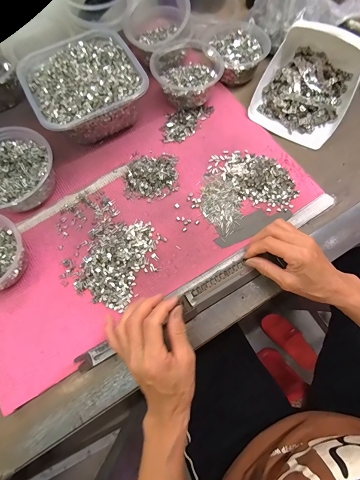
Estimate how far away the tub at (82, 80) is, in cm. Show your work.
Edge pixels: (35, 114), (141, 65)
Physical size ≈ 19.6 cm
Size in the image = √((141 - 35)² + (114 - 65)²) = 117 px
Focal length ≈ 270 px
Distance from the camera = focal length · physical size / size in the image = 270 · 19.6 / 117 = 45.2 cm
